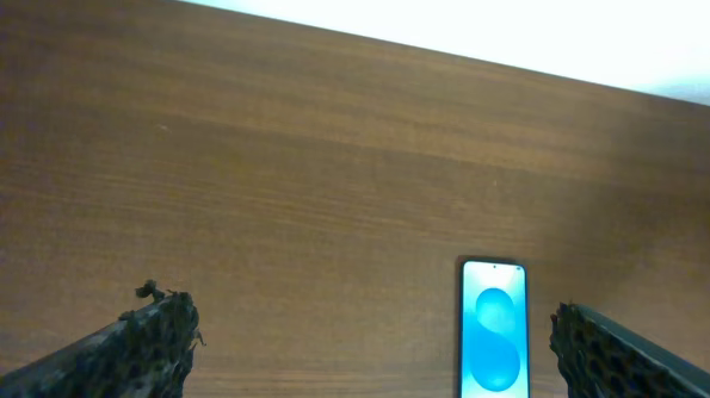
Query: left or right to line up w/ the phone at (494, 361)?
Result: right
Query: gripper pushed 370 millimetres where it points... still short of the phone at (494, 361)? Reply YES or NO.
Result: NO.
